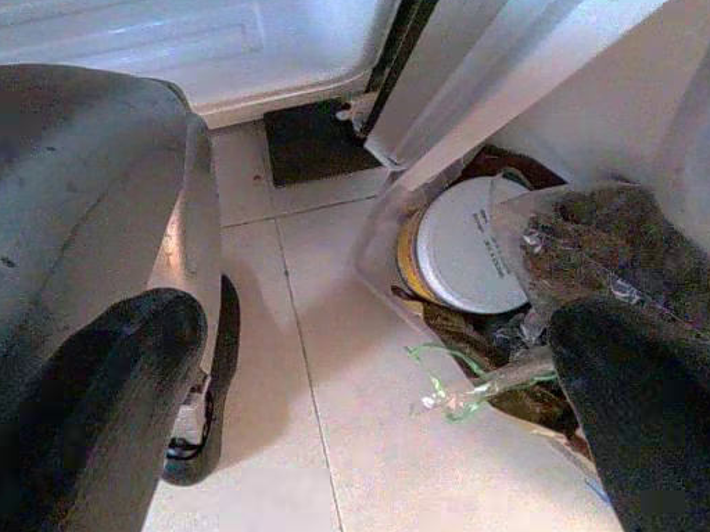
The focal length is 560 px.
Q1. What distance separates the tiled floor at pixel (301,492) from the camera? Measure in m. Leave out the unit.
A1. 0.536

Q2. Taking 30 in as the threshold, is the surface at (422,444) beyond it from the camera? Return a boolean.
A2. False

